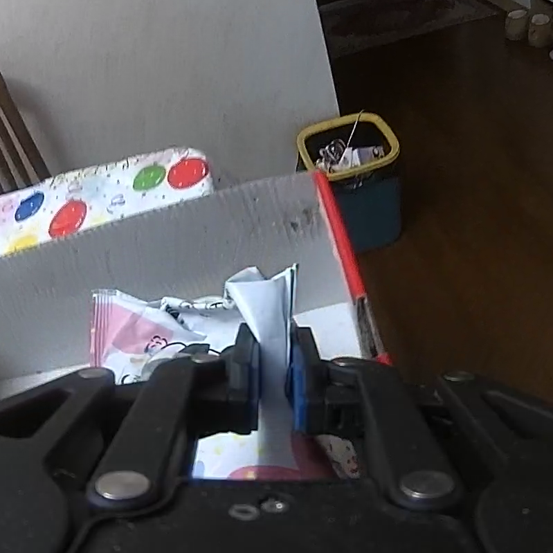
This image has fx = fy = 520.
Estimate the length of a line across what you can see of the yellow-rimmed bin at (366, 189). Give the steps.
True size ≈ 33.5 cm
Edges: (337, 118), (375, 247)
Apparent size = √((375 - 337)² + (247 - 118)²) = 134 px
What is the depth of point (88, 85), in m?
1.11
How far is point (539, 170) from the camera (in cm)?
136.0
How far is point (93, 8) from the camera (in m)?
1.00
